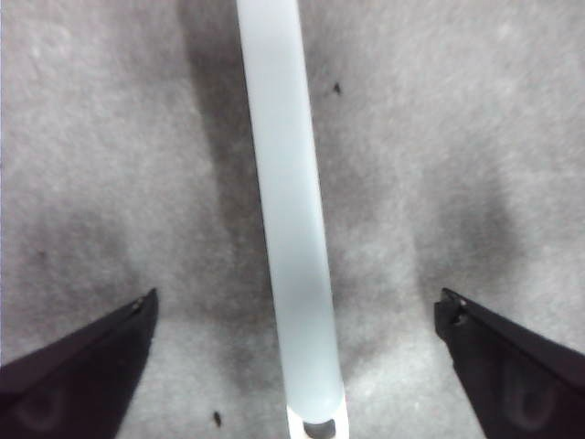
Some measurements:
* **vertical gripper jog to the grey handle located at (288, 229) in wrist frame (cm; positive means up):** 2.6
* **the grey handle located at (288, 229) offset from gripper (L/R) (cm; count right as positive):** -0.3
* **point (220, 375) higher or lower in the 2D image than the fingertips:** lower
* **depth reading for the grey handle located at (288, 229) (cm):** 12.3
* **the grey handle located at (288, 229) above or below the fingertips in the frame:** above
